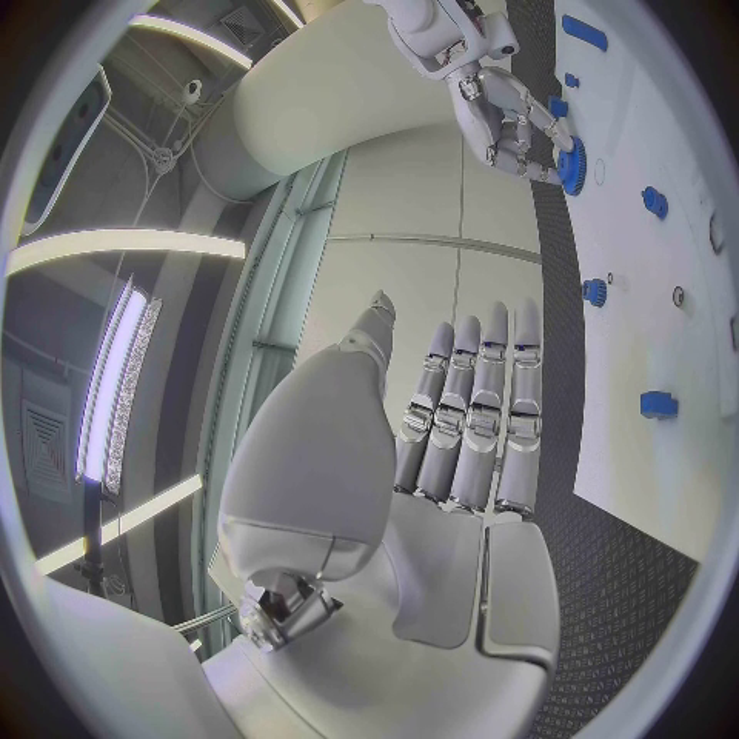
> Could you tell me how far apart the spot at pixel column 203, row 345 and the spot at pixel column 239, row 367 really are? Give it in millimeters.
330
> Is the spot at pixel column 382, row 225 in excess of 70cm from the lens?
Yes
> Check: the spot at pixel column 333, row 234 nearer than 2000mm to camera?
Yes
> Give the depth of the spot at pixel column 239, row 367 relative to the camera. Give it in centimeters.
154.8
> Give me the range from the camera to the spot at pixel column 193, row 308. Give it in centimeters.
126.3
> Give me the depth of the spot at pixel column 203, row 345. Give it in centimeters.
133.6
